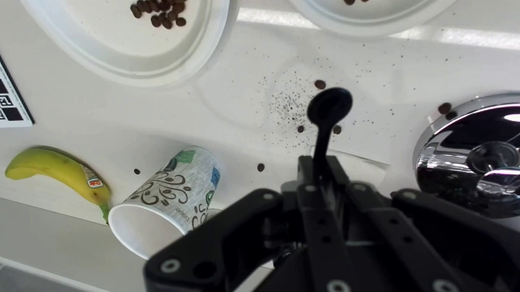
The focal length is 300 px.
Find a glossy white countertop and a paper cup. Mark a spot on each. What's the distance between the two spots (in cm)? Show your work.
Glossy white countertop: at (239, 109), depth ≈ 31.3 cm
Paper cup: at (174, 182), depth ≈ 29.9 cm
Gap across the image ≈ 9.9 cm
Depth gap = 31.3 - 29.9 = 1.4 cm
Distance = √(gap across the image² + depth gap²) = √(9.9² + 1.4²) = 10.0 cm
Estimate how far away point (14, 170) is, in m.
0.43
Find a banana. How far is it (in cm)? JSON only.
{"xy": [52, 164], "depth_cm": 40.9}
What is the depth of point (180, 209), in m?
0.28
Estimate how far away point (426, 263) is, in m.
0.08
